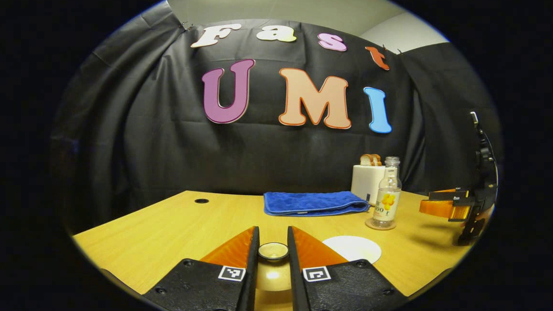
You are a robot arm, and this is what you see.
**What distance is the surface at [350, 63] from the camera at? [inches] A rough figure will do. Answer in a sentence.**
Looking through the camera, the surface at [350, 63] is about 26 inches away.

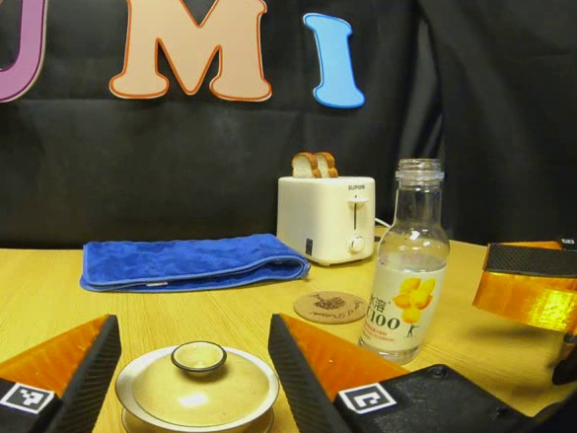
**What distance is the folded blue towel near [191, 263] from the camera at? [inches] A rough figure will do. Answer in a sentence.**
Looking through the camera, the folded blue towel near [191, 263] is about 17 inches away.

